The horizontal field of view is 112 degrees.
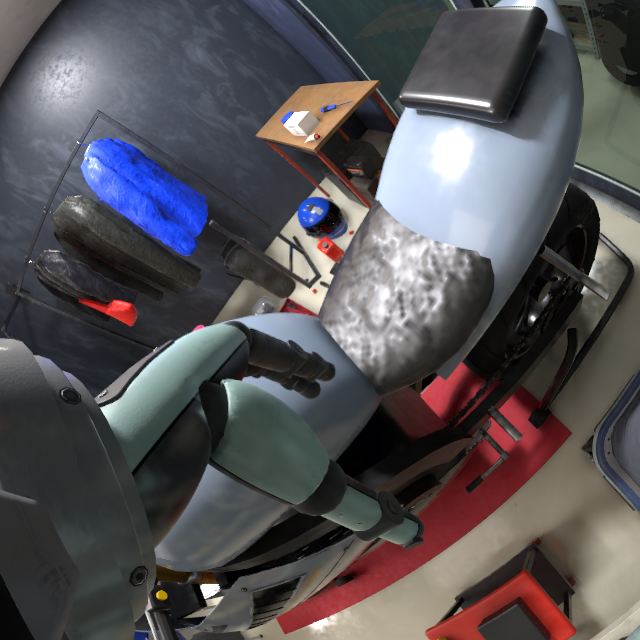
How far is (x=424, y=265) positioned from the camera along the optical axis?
44.7cm

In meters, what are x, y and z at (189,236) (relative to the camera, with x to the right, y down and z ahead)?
(-0.607, -0.388, 1.403)

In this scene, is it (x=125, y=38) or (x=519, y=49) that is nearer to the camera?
(x=519, y=49)

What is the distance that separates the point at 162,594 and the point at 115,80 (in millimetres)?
2367

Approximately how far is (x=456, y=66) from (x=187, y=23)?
2.026m

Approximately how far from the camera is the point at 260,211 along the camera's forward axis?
232.7cm

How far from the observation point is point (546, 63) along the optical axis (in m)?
0.267

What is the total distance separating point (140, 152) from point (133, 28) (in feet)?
2.812

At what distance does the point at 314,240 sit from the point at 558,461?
189.0 centimetres

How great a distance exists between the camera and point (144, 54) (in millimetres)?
1307

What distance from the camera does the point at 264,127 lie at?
176.0 centimetres

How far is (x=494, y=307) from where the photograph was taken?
41.7 centimetres

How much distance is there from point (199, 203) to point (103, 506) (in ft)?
5.902

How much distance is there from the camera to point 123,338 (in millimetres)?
2022

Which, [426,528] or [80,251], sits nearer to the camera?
[426,528]

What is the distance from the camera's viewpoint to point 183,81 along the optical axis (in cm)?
153.4

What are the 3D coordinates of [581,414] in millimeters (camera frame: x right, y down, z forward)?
(916, 331, 853)

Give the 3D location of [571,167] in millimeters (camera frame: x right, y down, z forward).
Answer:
(327, -198, 303)

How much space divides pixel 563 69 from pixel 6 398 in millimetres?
555

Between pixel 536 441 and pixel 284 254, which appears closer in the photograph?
pixel 536 441

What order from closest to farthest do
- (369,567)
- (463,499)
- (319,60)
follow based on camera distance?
(463,499)
(369,567)
(319,60)

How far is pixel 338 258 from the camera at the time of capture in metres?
1.919

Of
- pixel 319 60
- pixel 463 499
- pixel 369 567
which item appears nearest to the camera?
pixel 463 499
